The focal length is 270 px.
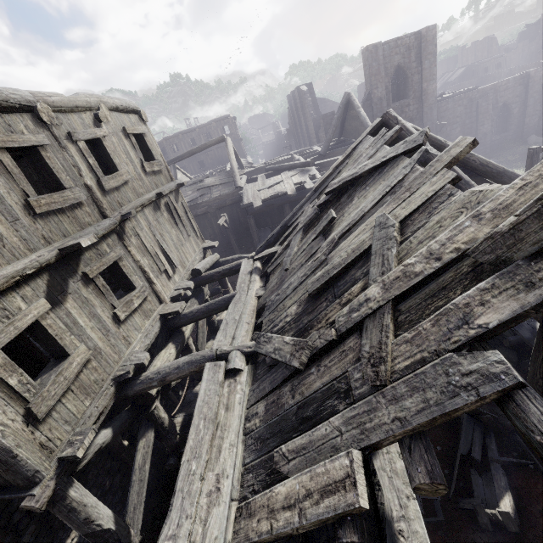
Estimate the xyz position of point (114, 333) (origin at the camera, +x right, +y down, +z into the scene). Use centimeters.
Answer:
(-356, 140, 618)

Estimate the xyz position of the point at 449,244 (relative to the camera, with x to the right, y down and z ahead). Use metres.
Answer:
(1.76, -0.26, 2.69)

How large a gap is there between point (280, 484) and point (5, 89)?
26.9 feet

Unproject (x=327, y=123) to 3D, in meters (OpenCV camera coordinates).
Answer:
(5.25, -13.99, 25.66)

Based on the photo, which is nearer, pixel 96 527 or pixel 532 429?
pixel 532 429

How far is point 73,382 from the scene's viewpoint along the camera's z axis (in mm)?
4992

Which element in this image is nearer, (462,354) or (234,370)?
(462,354)

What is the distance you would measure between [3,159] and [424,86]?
103ft

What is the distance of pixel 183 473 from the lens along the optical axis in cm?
359

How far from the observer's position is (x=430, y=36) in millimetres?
23297

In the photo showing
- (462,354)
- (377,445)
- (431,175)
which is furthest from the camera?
(431,175)

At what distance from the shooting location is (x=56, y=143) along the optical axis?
19.9 feet

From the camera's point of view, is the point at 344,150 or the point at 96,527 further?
the point at 344,150

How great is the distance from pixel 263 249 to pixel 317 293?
4910 mm

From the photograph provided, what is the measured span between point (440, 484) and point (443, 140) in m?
8.28

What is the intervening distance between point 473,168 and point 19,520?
1353cm

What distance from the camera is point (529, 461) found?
644 centimetres

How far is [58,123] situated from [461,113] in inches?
1299

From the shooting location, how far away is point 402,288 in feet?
9.30

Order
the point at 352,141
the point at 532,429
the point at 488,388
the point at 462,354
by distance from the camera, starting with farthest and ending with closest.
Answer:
the point at 352,141 → the point at 462,354 → the point at 488,388 → the point at 532,429

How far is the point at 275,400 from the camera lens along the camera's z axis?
3.75 meters

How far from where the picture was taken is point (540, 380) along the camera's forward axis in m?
5.73

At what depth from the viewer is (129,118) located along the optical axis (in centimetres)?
900
